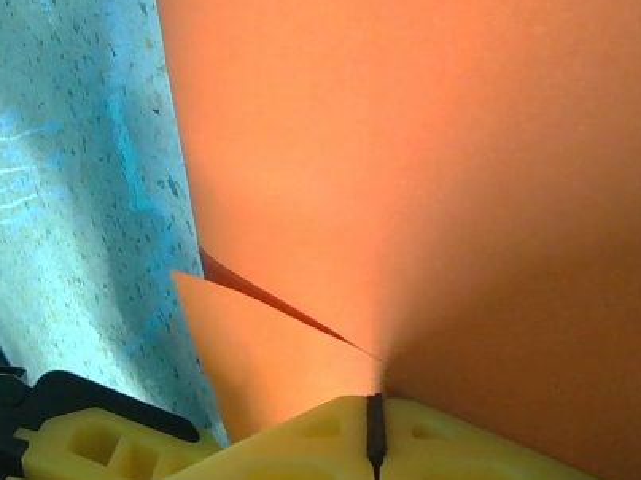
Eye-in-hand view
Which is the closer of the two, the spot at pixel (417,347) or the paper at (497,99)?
The paper at (497,99) is nearer the lens.
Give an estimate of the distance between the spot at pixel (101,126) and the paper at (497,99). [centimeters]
Just about 12.5 centimeters.
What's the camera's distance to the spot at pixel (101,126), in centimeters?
I'd say 16.1 centimeters.
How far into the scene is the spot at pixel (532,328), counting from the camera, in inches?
That's 2.6 inches.
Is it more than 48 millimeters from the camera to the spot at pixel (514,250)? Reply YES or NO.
YES
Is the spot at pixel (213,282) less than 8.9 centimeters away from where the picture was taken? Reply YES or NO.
NO
